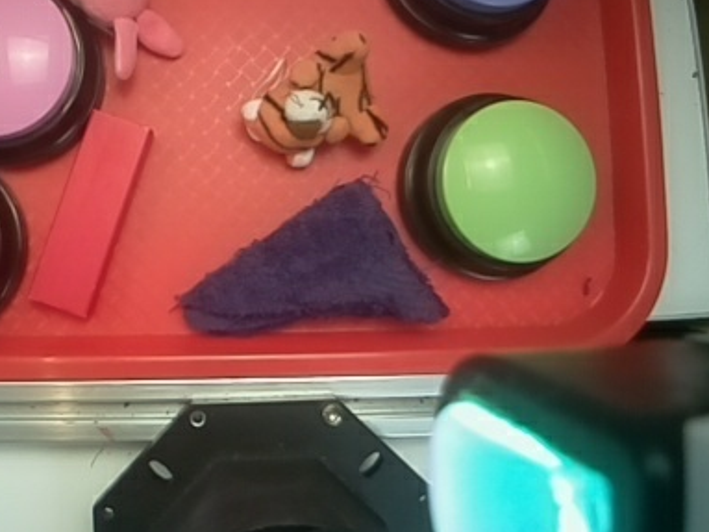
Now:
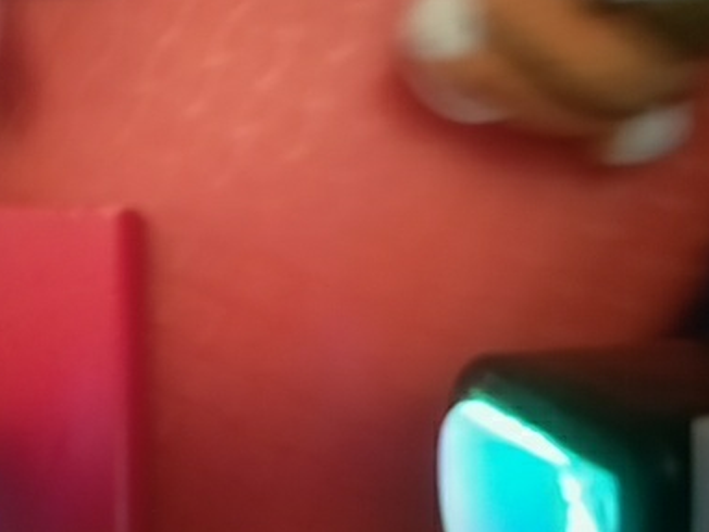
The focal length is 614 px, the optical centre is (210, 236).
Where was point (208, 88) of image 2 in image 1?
[186, 104]
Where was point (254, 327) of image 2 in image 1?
[176, 179]
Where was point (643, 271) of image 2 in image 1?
[294, 201]
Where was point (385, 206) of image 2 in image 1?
[226, 157]
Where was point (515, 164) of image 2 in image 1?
[268, 158]
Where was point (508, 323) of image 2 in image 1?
[249, 202]
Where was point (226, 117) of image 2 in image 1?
[189, 115]
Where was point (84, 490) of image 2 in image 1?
[115, 201]
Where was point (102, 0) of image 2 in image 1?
[163, 65]
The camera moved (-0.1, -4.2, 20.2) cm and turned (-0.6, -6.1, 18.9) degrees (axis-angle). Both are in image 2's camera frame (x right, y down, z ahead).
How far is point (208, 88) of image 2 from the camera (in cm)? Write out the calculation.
In image 1: (186, 104)
Lens distortion: small
Without the rotation = (186, 104) rotated by (0.6, 6.1, -18.9) degrees = (208, 102)
Parallax in y = 102 - 88 = 14 px
Pixels from centre = 102 - 236 = -134 px
Depth = (focal length * move down - pixels from centre * move ahead) / parallax = (614 * (-4.2) - (-134) * 20.2) / 14 = (-2578.8 - (-2706.8)) / 14 = 128 / 14 = 9.1 cm
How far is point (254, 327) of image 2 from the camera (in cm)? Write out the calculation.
In image 1: (176, 179)
Lens distortion: small
Without the rotation = (176, 179) rotated by (0.6, 6.1, -18.9) degrees = (223, 176)
Parallax in y = 176 - 327 = -151 px
Pixels from centre = 176 - 236 = -60 px
Depth = (focal length * move down - pixels from centre * move ahead) / parallax = (614 * (-4.2) - (-60) * 20.2) / (-151) = (-2578.8 - (-1212)) / (-151) = -1366.8 / (-151) = 9.1 cm
